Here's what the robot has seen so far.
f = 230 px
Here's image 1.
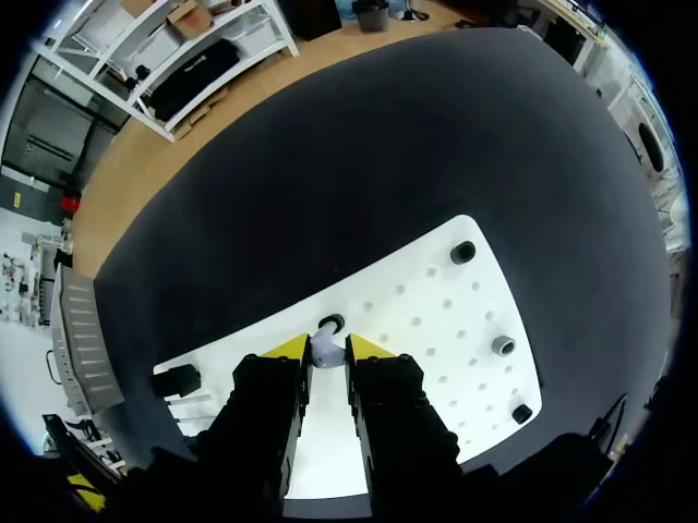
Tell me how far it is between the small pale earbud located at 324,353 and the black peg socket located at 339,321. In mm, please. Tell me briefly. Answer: Just about 27mm.
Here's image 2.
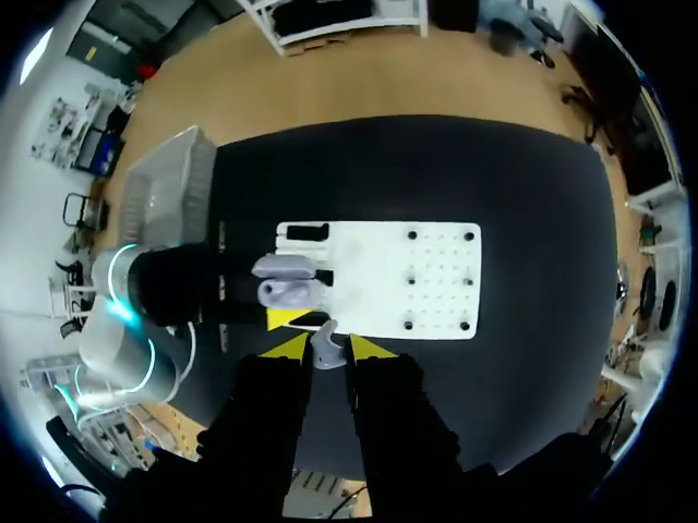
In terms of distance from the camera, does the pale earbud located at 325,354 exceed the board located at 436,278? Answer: nope
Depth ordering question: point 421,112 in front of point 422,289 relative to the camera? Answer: nope
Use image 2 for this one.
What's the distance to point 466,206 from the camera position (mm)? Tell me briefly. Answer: It's roughly 285mm from the lens.
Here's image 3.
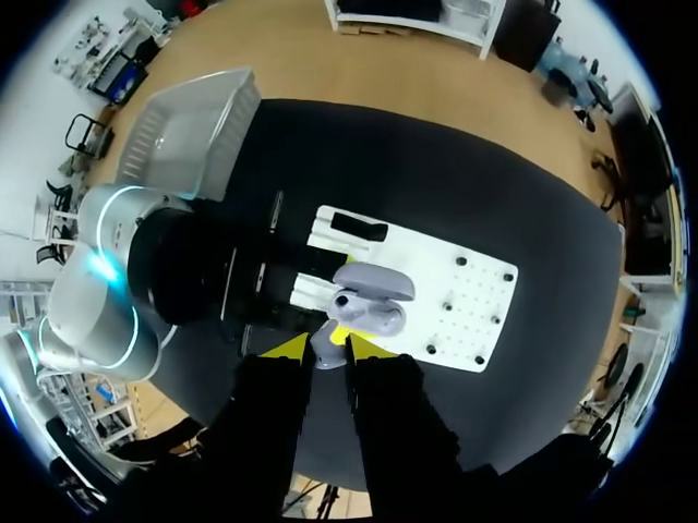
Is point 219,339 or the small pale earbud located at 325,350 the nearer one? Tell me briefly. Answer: Pretty sure it's the small pale earbud located at 325,350.
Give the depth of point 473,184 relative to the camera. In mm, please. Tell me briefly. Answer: Roughly 277mm.
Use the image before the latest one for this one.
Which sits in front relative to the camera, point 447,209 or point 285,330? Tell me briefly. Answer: Point 447,209, it seems.
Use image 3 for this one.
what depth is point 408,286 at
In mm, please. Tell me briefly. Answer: It's about 124mm away.
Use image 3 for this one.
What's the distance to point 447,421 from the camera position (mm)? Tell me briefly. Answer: Depth: 260mm.
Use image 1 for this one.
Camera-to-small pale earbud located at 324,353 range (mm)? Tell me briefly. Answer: Approximately 97mm.
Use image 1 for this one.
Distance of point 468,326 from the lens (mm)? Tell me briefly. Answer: About 109mm from the camera.
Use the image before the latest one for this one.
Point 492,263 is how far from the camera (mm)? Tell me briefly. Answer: 270mm or so.
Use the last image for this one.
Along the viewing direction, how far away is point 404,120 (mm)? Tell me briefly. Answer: The depth is 300mm.
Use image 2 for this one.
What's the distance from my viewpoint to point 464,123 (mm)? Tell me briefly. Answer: That's 289mm.
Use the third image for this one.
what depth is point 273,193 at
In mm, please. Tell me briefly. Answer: 325mm from the camera.
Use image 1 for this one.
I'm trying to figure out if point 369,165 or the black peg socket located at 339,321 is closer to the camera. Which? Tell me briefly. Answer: the black peg socket located at 339,321
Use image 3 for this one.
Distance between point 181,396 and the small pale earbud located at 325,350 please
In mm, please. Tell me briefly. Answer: Estimated: 485mm.
